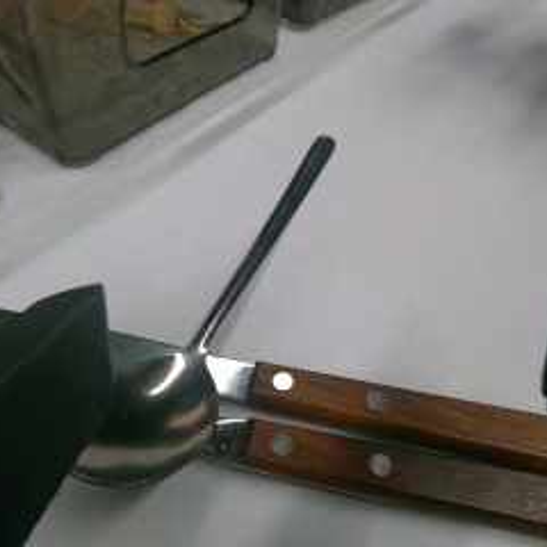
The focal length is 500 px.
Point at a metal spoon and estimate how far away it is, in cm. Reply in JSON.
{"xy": [149, 438], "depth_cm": 11.4}
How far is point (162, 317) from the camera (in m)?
0.164
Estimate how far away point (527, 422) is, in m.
0.140
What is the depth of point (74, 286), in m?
0.168
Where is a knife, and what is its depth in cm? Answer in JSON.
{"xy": [543, 507], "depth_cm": 12.8}
